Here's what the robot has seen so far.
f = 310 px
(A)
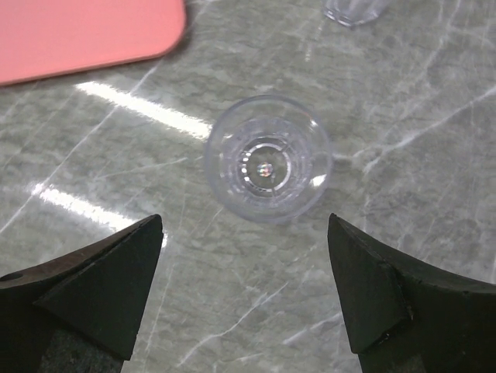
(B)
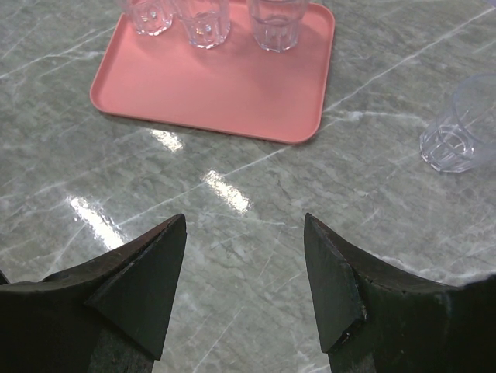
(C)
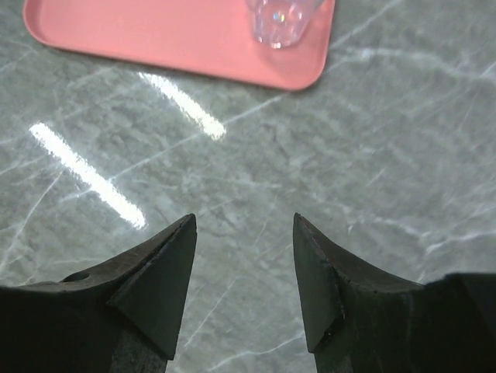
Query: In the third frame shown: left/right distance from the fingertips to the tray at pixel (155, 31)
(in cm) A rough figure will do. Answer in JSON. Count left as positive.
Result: {"left_cm": 10}
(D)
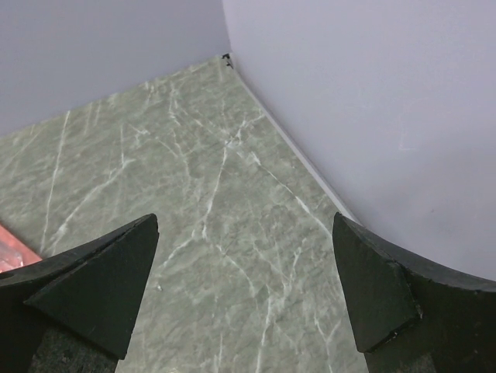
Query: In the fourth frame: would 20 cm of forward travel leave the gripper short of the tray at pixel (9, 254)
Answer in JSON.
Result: {"estimate": false}
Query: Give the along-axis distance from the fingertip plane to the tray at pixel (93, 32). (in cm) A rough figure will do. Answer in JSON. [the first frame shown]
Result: {"estimate_cm": 22}
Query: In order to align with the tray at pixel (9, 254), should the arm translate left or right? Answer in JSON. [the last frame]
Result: {"estimate": "left"}
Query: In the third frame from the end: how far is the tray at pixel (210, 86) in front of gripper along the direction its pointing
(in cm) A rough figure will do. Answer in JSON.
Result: {"estimate_cm": 28}
